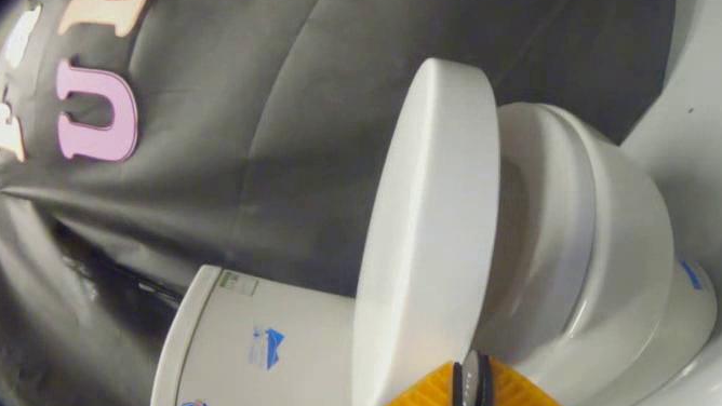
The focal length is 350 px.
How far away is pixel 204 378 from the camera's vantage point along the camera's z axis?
0.402m

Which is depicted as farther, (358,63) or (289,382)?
(358,63)

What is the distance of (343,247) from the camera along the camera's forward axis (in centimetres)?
87.7

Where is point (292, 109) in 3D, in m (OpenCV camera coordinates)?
(-0.145, -0.209, 0.677)

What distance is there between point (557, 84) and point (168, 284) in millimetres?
1052

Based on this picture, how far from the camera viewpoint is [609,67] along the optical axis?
0.518 metres

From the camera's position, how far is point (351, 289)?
0.977 meters

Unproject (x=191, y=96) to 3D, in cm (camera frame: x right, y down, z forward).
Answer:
(-38.3, -26.0, 67.6)

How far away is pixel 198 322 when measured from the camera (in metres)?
0.483

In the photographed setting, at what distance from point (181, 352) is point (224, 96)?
0.538 metres

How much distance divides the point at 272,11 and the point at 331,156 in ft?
1.191

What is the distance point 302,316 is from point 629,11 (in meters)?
0.876

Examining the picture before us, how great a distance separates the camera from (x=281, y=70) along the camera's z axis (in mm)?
632

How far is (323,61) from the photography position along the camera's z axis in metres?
0.611

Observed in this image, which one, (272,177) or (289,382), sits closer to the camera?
(289,382)

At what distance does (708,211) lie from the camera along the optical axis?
0.316 metres

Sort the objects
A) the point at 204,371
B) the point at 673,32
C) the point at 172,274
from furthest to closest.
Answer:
the point at 172,274 → the point at 673,32 → the point at 204,371
